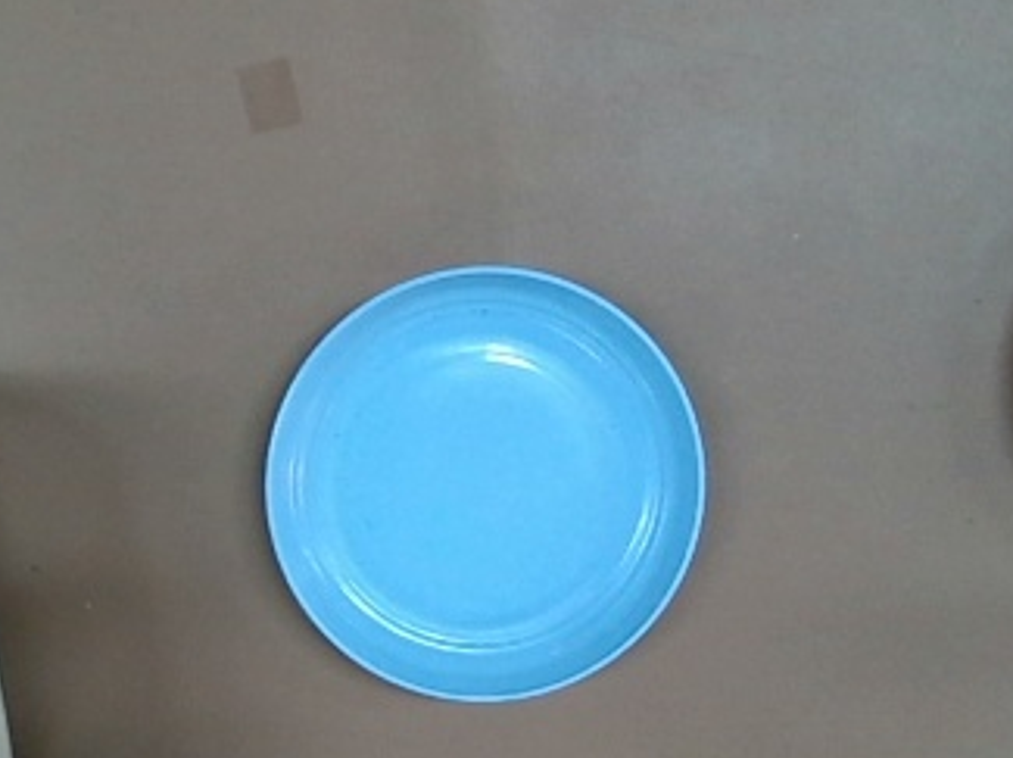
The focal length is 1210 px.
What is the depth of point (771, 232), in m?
0.554
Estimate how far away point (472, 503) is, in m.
0.563
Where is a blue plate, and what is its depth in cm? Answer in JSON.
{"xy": [484, 460], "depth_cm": 56.0}
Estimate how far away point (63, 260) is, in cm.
55.3
